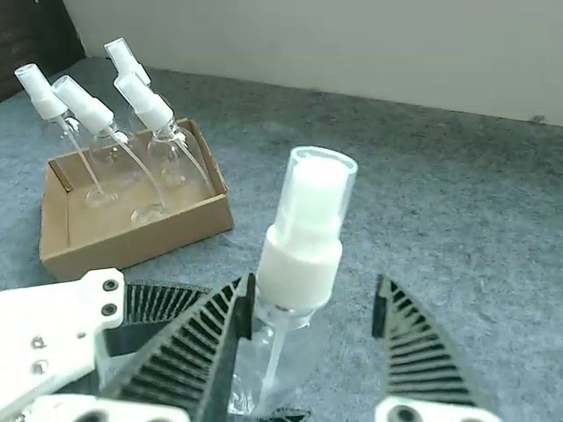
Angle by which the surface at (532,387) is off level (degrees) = 0°
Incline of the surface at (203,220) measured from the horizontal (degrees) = 88°
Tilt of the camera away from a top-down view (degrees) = 45°
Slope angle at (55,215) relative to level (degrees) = 88°
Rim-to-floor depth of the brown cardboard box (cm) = 4.2 cm
